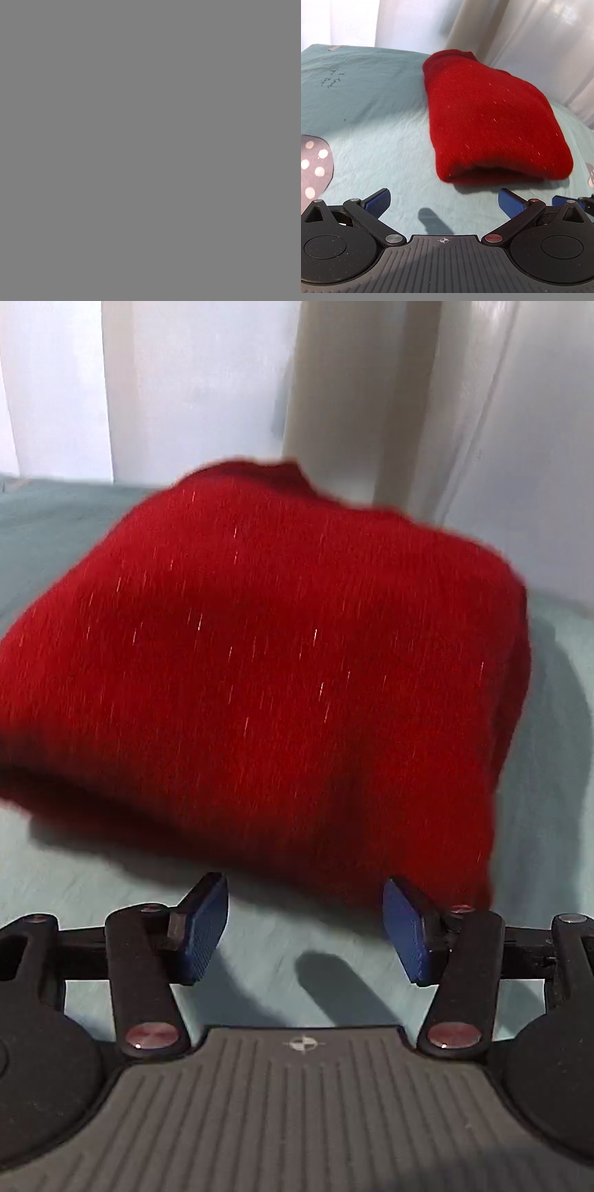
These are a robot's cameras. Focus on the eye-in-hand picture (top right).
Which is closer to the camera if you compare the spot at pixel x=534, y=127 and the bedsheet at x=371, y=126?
spot at pixel x=534, y=127
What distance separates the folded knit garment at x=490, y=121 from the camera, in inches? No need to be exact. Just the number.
7
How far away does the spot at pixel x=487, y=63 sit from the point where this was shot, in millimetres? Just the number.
477
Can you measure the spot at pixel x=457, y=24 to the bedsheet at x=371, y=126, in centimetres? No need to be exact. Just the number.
35
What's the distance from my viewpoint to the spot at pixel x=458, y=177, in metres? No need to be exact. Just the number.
0.19
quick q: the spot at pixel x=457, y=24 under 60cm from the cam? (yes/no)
Yes.
